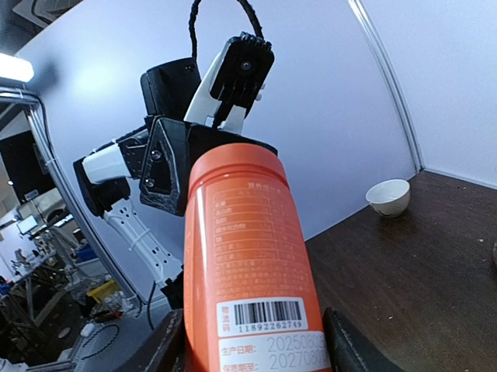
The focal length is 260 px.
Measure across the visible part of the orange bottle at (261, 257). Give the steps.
Real size ≈ 4.7 cm
Opposite edges: (185, 258), (307, 257)
Size in the image = sqrt((307 - 185)^2 + (258 - 257)^2) = 122 px
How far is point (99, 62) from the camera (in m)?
0.585
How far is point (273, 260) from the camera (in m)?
0.086
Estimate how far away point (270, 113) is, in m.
0.686
